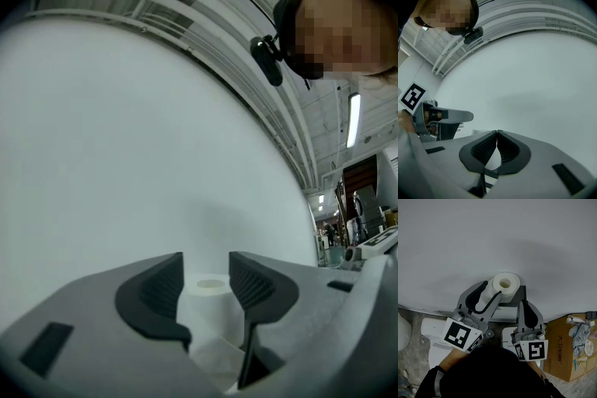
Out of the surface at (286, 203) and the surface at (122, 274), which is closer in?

the surface at (122, 274)

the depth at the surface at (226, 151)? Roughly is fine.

16 inches

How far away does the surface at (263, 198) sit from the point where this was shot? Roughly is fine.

18 inches

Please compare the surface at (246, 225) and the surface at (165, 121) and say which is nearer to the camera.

the surface at (165, 121)

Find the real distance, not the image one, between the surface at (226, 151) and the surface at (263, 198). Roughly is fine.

10 inches

